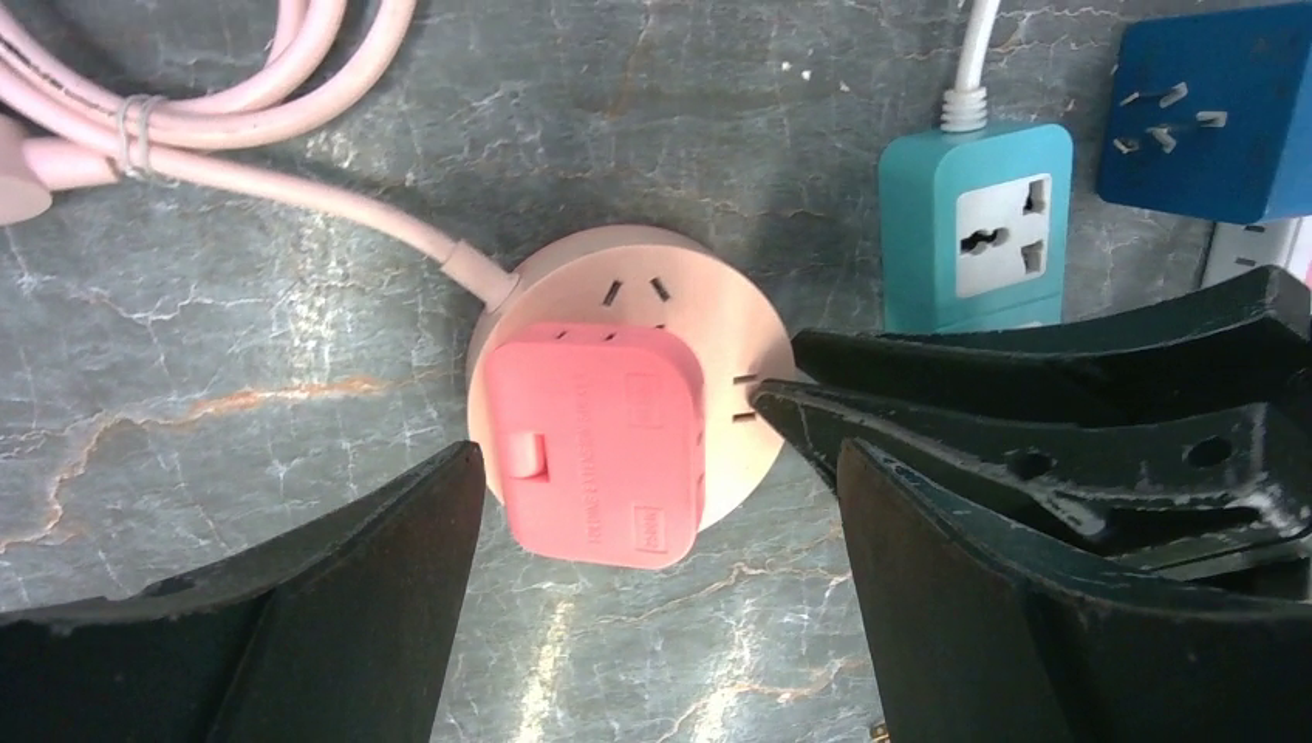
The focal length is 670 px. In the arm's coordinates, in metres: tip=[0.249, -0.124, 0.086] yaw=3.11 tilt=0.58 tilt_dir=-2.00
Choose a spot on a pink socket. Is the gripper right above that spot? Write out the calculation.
Pink socket: pixel (573, 287)
Going straight down, the gripper lands at: (642, 429)
Offset right in the image ≈ -0.012 m
Offset up in the image ≈ 0.029 m
Image right, in the arm's axes = (cos(yaw), sin(yaw)) = (cos(3.11), sin(3.11)) = (-1.000, 0.032)
Image up, in the arm's axes = (-sin(yaw), cos(yaw)) = (-0.032, -1.000)
Move = offset right * image right + offset up * image up = -0.012 * (-1.000, 0.032) + 0.029 * (-0.032, -1.000) = (0.011, -0.029) m
New position = tip + move = (0.249, -0.124) + (0.011, -0.029) = (0.260, -0.153) m
Length of the move = sqrt(0.011^2 + (-0.029)^2) = 0.031 m
Lined up (within 0.02 m)? 0.031 >= 0.02, so no
